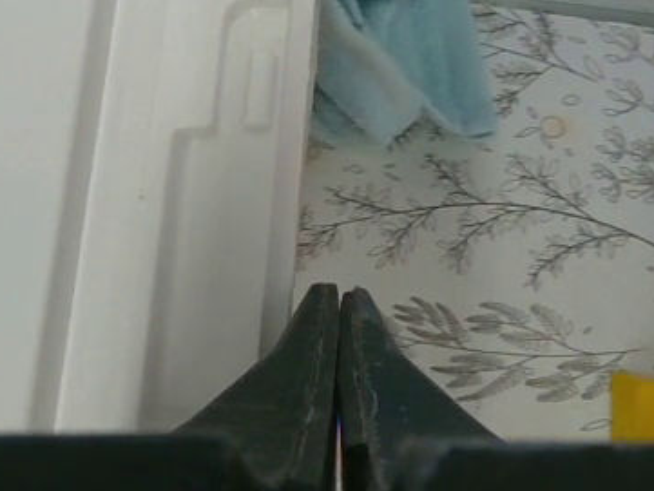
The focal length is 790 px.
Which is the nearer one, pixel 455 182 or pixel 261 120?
pixel 261 120

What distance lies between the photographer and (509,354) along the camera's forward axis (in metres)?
0.283

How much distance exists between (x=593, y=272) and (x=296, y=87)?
0.185 metres

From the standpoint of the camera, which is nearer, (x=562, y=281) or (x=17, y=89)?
(x=17, y=89)

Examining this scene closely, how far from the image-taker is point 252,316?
0.436ft

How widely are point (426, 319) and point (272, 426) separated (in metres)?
0.209

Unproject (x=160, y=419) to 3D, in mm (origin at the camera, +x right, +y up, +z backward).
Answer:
(-27, -29, -131)

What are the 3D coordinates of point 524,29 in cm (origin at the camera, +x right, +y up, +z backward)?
(8.0, 8.7, -31.1)

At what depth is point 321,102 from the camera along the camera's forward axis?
285 millimetres

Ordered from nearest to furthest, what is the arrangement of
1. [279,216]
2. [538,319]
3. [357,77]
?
1. [279,216]
2. [357,77]
3. [538,319]

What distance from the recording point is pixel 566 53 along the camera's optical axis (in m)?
0.308

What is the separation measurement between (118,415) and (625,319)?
0.684 ft

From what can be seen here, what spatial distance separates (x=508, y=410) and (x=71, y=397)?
0.182 m

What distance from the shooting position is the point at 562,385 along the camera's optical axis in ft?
0.919

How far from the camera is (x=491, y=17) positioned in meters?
0.313

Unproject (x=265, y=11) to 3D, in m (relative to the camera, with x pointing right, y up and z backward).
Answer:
(-0.011, 0.043, -0.142)

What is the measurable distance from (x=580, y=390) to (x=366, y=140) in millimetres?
121

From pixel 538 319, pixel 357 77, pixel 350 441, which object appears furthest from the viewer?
pixel 538 319

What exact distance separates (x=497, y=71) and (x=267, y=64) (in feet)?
0.618

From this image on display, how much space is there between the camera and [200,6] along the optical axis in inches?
5.68

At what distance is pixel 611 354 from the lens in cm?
28.2

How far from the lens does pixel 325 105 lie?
285mm

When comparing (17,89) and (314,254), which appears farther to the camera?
(314,254)
